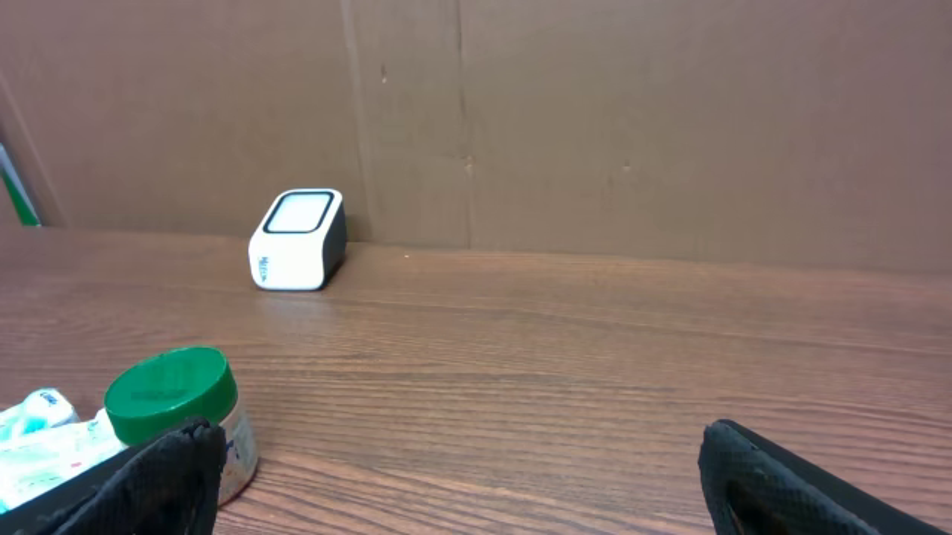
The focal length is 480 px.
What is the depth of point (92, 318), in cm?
52.8
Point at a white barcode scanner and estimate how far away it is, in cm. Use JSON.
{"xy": [299, 240], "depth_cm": 54.9}
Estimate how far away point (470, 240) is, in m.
0.659
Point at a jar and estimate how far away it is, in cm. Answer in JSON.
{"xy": [176, 387], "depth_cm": 27.8}
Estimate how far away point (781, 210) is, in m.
0.545
